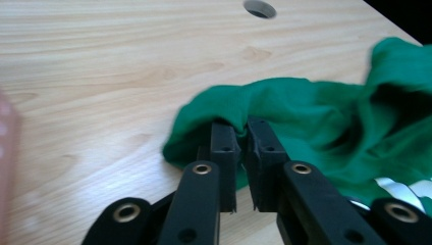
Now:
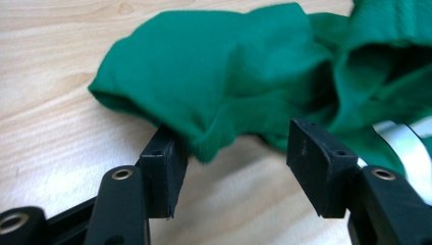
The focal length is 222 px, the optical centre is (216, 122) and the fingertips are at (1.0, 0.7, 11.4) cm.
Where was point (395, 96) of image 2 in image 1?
[390, 155]
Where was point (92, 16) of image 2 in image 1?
[145, 82]
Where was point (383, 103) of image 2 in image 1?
[380, 160]
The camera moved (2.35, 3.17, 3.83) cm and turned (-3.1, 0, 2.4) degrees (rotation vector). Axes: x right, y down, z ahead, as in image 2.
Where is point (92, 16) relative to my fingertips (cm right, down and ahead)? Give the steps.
Match in image 1: (145, 82)
Lens distortion: small
Corrected for the turn = (145, 82) rotated by (3.1, 0, -2.4) degrees = (142, 73)
Shift in y = 73 - 16 = 57 px
Pixels from centre = 73 - 122 = -49 px
Depth = (focal length * move down - pixels from centre * move ahead) / shift = (222 * 3.17 - (-49) * 3.83) / 57 = (703.74 - (-187.67)) / 57 = 891.41 / 57 = 15.6 cm
Right of the camera = (x - centre x) * depth / focal length = (92 - 216) * 15.6 / 222 = -8.7 cm
Down from the camera = (y - centre y) * depth / focal length = (16 - 122) * 15.6 / 222 = -7.4 cm
Offset = (right, down, depth) - fingertips = (-8.7, -7.4, 15.6) - (1.0, 0.7, 11.4) = (-9.7, -8.1, 4.2) cm
Between the fingers? no
